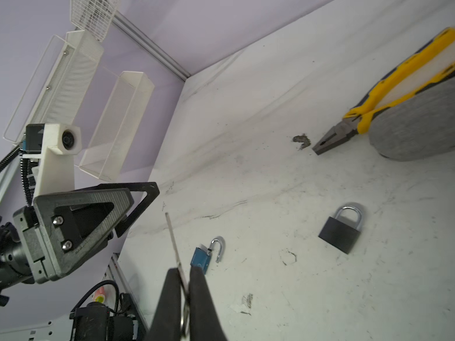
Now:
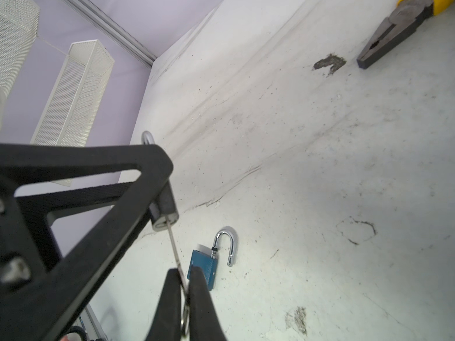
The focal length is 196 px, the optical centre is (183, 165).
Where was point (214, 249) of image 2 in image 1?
[209, 249]
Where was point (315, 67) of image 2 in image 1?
[293, 140]
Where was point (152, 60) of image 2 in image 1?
[185, 77]
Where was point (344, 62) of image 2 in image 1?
[309, 143]
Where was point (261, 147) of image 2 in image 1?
[250, 187]
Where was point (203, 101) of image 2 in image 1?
[219, 135]
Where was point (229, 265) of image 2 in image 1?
[217, 262]
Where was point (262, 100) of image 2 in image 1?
[257, 151]
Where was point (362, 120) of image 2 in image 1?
[308, 189]
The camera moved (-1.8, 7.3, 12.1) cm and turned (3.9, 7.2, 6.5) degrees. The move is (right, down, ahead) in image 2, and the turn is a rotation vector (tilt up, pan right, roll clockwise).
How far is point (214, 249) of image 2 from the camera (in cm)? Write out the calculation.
In image 1: (209, 249)
Lens distortion: small, but non-square pixels can throw off triangulation
Depth: about 24.8 cm
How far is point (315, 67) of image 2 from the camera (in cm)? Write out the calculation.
In image 1: (293, 140)
Lens distortion: small, but non-square pixels can throw off triangulation
Depth: about 23.1 cm
